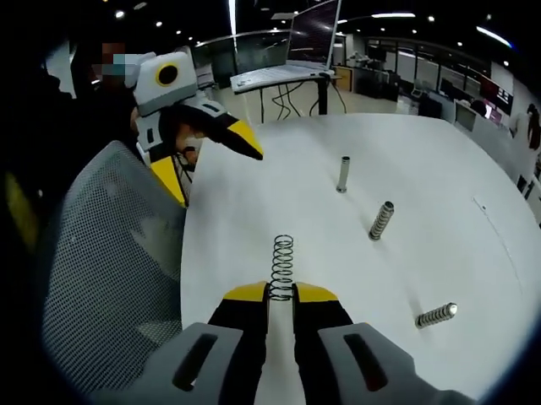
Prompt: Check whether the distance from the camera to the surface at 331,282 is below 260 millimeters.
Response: yes

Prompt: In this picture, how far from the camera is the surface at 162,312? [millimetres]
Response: roughly 164 millimeters

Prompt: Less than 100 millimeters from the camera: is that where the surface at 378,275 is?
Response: no

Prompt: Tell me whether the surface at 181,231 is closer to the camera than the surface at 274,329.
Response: no

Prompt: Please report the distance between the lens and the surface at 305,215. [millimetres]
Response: roughly 240 millimeters

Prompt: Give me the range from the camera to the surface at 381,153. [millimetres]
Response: roughly 333 millimeters

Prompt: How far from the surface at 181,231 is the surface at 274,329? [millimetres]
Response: roughly 206 millimeters

